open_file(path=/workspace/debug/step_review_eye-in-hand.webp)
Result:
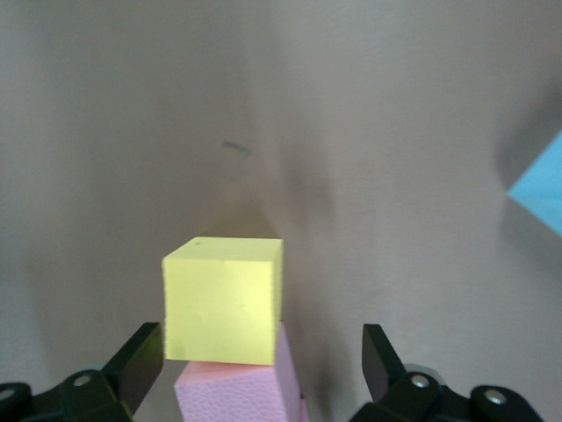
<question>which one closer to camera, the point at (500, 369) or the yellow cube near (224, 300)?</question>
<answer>The yellow cube near (224, 300).</answer>
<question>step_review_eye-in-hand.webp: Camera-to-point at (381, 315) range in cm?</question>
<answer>Roughly 24.4 cm.</answer>
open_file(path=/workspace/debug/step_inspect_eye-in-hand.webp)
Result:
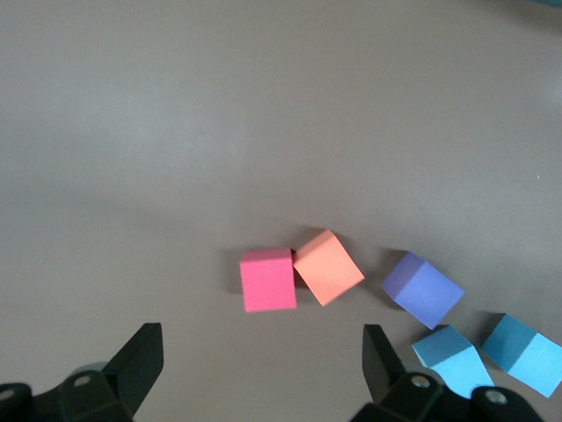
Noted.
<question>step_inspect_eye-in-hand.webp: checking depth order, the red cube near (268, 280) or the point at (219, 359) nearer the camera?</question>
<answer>The red cube near (268, 280).</answer>
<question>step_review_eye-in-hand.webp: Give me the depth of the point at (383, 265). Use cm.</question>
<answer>Roughly 23.9 cm.</answer>
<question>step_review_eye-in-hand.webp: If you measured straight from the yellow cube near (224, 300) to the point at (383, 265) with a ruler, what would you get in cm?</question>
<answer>Roughly 11.5 cm.</answer>
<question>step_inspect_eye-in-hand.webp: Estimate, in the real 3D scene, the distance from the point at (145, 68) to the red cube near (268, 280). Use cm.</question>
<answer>Roughly 31.1 cm.</answer>
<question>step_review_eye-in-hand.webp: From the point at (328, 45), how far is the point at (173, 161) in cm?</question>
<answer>Roughly 13.1 cm.</answer>
